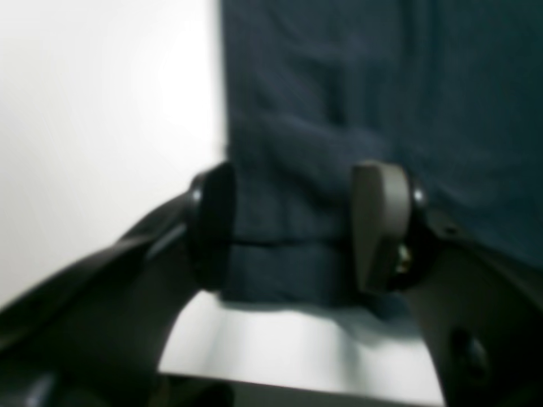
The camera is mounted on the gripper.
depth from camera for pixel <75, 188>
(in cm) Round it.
19 cm.
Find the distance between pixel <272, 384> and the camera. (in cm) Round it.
15 cm.
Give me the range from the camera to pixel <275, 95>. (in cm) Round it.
17 cm.
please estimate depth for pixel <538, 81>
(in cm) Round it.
14 cm.
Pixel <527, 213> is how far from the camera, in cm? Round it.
13 cm.
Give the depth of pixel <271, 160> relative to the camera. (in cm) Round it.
16 cm.
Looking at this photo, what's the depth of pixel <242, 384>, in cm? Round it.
16 cm.
